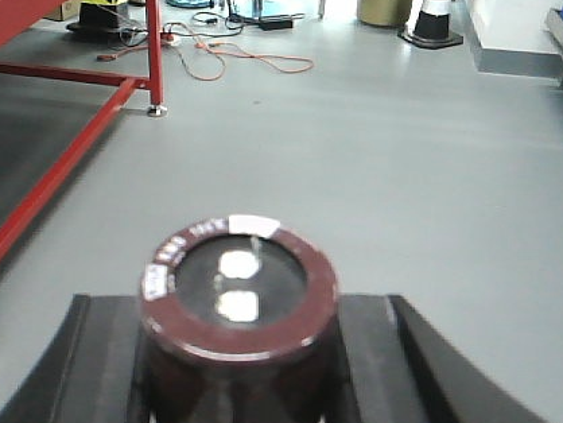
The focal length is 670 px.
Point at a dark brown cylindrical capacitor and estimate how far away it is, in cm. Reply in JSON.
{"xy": [239, 295], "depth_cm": 9.3}
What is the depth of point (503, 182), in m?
2.193
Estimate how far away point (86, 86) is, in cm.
272.8
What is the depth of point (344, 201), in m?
2.119
